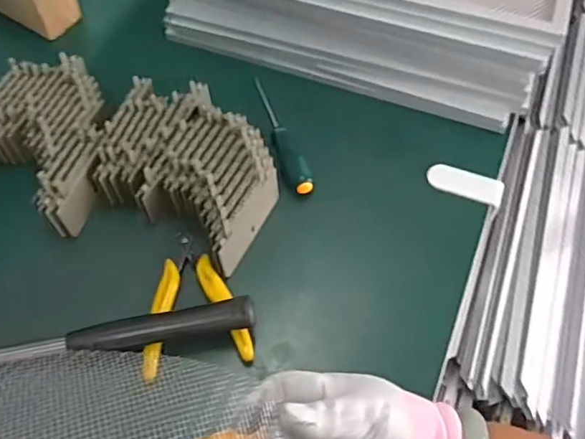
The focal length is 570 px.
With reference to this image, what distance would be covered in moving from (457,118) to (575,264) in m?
0.224

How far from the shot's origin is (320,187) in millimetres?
620

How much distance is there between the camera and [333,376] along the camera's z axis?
0.359m

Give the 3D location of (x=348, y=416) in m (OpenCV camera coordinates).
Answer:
(0.030, 0.109, 0.319)

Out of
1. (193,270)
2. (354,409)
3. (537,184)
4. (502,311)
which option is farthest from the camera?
(537,184)

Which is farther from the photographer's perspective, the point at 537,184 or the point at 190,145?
the point at 537,184

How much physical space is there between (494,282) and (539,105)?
242 millimetres

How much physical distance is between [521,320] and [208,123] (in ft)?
1.181

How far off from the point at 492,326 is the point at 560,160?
228 millimetres

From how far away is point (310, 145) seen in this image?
2.016 feet

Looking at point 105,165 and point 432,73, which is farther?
point 432,73

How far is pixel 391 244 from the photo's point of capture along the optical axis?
0.601 metres

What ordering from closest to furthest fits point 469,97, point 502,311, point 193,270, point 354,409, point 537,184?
point 354,409
point 193,270
point 469,97
point 502,311
point 537,184

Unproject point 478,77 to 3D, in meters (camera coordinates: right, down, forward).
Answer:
(0.159, -0.122, 0.504)

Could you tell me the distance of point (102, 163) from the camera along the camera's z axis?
44.6cm

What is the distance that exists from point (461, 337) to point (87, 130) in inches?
15.65

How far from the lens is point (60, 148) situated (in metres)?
0.450

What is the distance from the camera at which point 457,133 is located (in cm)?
55.4

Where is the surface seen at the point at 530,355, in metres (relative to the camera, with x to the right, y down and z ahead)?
(0.227, 0.130, 0.562)

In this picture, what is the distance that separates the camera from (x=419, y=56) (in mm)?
518

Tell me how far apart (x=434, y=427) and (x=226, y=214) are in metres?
0.197

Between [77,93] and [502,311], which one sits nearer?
[77,93]

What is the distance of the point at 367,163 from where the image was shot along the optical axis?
23.70 inches
